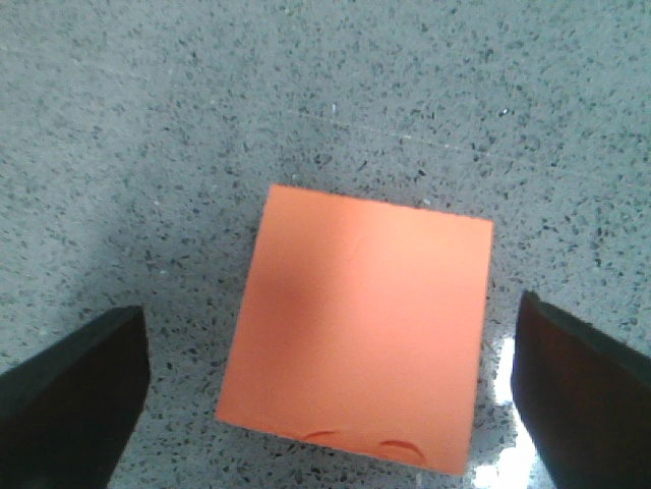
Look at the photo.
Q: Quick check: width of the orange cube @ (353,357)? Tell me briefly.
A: Around 2.3 inches, I'd say.
